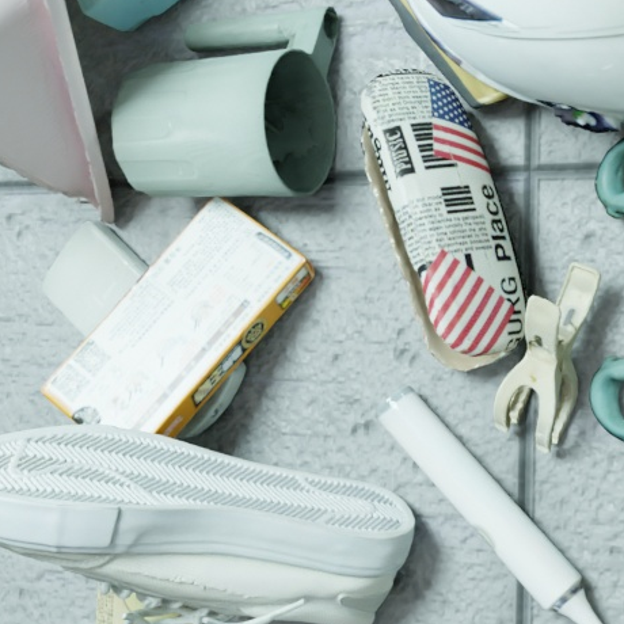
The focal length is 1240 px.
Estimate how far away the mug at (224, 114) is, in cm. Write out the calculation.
Endpoints: (112, 108), (336, 108)
Actual size ≈ 13.1 cm
Apparent size = 336 - 112 = 224 px
Distance from the camera = focal length · actual size / apparent size = 1240 · 13.1 / 224 = 72.5 cm
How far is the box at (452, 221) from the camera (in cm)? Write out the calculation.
Endpoints: (391, 73), (494, 362)
Actual size ≈ 16.3 cm
Apparent size = √((494 - 391)² + (362 - 73)²) = 307 px
Distance from the camera = focal length · actual size / apparent size = 1240 · 16.3 / 307 = 65.8 cm
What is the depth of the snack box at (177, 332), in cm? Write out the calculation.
Endpoints: (241, 210), (76, 421)
Actual size ≈ 15.4 cm
Apparent size = √((241 - 76)² + (421 - 210)²) = 268 px
Distance from the camera = focal length · actual size / apparent size = 1240 · 15.4 / 268 = 71.3 cm
